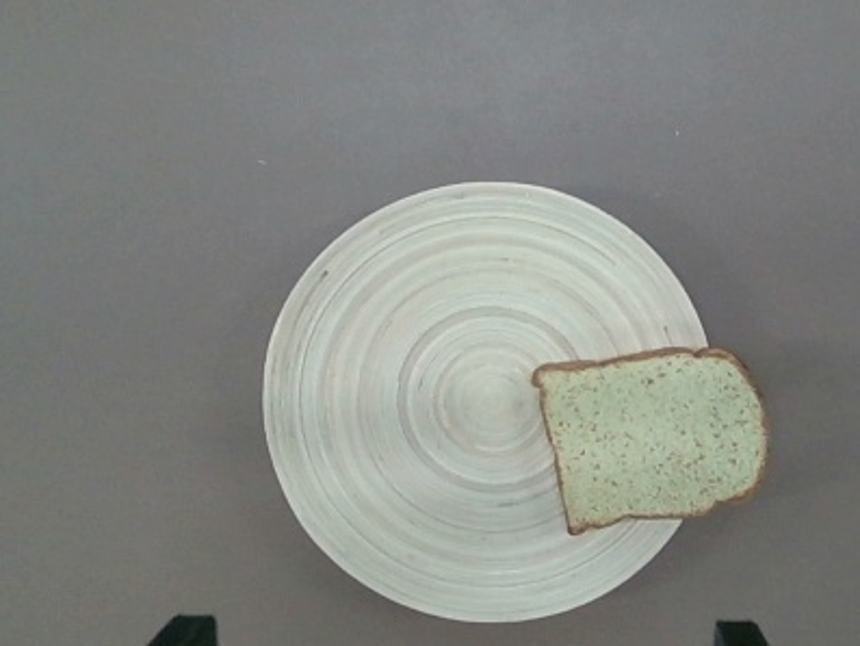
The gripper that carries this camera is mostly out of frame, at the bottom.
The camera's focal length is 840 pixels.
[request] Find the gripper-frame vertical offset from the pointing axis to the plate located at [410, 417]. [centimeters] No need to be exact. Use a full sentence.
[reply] The TCP, moving up or down in the gripper frame to center on the plate located at [410, 417], needs to go 4 cm down.
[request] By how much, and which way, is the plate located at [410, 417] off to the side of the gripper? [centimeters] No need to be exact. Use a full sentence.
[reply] To be in line with the plate located at [410, 417], the fingertips should slide 7 cm left.
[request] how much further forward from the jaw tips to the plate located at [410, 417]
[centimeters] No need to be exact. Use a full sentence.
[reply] For the fingertips to be even with the plate located at [410, 417], the arm must advance 42 cm.
